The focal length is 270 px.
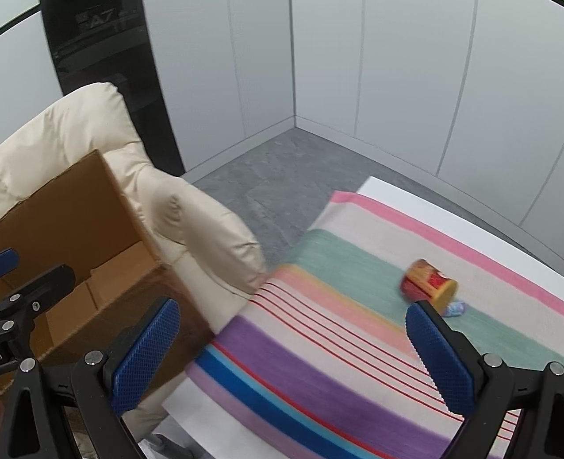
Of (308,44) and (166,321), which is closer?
(166,321)

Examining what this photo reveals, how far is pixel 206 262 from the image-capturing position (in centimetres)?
43.6

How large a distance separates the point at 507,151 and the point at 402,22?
0.649 m

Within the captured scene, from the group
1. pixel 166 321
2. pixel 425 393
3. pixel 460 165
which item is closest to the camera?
pixel 166 321

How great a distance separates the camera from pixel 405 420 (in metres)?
0.239

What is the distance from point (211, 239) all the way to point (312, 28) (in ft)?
4.021

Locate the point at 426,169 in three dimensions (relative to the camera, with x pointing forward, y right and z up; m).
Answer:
(1.115, 0.667, 0.276)

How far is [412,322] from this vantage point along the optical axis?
0.315 feet

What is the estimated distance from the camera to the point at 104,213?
404 mm

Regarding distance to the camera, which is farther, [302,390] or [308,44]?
[308,44]

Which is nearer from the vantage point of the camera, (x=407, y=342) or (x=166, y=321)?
(x=166, y=321)

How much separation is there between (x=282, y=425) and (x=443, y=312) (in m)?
0.254

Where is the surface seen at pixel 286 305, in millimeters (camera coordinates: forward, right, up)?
(360, 6, -102)

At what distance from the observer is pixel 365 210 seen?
1.537 ft

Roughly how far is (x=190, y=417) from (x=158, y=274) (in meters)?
0.197

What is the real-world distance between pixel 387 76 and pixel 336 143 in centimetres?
52.8

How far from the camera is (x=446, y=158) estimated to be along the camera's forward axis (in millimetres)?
998

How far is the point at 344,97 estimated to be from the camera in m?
1.215

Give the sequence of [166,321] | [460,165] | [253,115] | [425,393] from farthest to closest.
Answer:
[253,115], [460,165], [425,393], [166,321]

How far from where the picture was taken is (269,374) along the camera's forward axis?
298 mm

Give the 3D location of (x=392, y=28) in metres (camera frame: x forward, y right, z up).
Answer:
(0.801, 0.436, 0.802)

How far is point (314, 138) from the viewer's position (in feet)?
4.933

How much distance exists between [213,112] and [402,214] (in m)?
1.020
